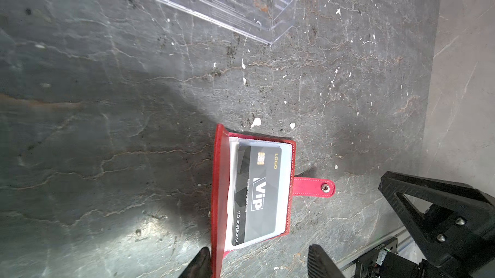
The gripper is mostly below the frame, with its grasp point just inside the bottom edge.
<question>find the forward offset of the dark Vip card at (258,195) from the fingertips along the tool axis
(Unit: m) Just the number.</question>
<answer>0.085</answer>
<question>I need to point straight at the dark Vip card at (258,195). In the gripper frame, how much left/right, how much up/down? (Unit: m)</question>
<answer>0.001 left / 0.027 down</answer>
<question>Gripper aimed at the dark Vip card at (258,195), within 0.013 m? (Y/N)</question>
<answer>N.</answer>
